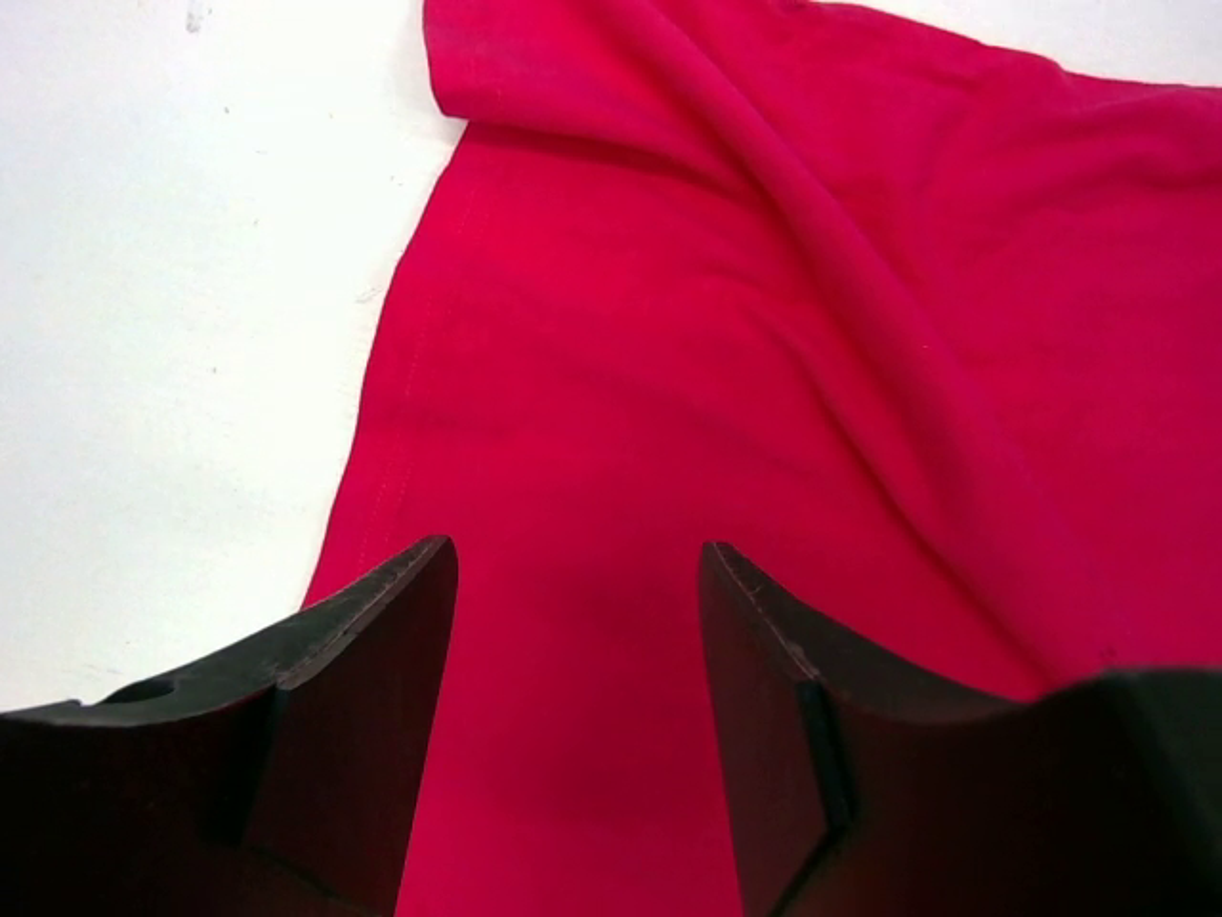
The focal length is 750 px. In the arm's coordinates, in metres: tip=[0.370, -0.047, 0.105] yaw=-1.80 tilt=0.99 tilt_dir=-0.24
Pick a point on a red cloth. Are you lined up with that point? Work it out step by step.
Red cloth: pixel (842, 291)
Spot straight below the gripper: (581, 554)
Offset right in the picture: about 0.077 m
Offset up in the picture: about 0.078 m
Picture right, in the arm's axes = (cos(yaw), sin(yaw)) = (cos(-1.80), sin(-1.80)) = (-0.227, -0.974)
Picture up, in the arm's axes = (-sin(yaw), cos(yaw)) = (0.974, -0.227)
Move = offset right * picture right + offset up * picture up = 0.077 * (-0.227, -0.974) + 0.078 * (0.974, -0.227) = (0.058, -0.093) m
Goal = tip + move = (0.370, -0.047) + (0.058, -0.093) = (0.428, -0.140) m
Length of the move = sqrt(0.058^2 + (-0.093)^2) = 0.110 m
Lined up (within 0.02 m)? 0.110 >= 0.02, so no
